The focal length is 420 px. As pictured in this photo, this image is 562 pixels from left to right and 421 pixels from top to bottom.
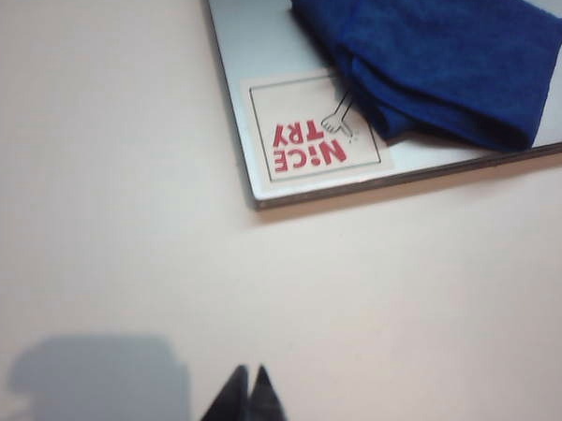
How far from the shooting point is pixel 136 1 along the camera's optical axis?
0.365 meters

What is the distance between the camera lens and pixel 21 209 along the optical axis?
0.943 ft

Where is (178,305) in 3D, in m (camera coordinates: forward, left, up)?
(0.264, 0.063, -0.059)

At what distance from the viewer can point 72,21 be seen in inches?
13.95

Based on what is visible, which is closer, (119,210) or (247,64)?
(119,210)

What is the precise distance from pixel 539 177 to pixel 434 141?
0.280ft

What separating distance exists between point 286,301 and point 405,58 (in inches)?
7.38

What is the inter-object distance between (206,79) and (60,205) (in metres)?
0.140

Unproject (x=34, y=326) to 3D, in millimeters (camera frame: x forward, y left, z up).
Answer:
(257, 146, -69)

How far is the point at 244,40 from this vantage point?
12.75 inches

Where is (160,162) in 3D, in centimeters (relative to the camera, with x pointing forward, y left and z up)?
(30.3, 8.5, 3.4)

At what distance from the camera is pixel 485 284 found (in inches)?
10.77

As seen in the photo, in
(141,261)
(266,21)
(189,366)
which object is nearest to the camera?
(189,366)

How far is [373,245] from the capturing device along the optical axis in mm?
282

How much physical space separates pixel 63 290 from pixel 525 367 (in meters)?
0.285

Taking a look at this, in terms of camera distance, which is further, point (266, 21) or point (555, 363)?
point (266, 21)

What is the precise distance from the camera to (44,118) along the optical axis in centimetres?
31.6

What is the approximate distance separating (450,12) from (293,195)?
0.190 m

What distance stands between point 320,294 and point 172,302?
0.092 meters

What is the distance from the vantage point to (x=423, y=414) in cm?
24.2

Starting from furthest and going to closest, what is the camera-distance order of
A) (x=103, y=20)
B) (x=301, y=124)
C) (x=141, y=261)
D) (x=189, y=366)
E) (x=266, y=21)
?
(x=103, y=20) → (x=266, y=21) → (x=301, y=124) → (x=141, y=261) → (x=189, y=366)

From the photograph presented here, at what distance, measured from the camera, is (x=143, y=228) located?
28.3cm

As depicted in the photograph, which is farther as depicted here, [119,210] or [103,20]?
[103,20]
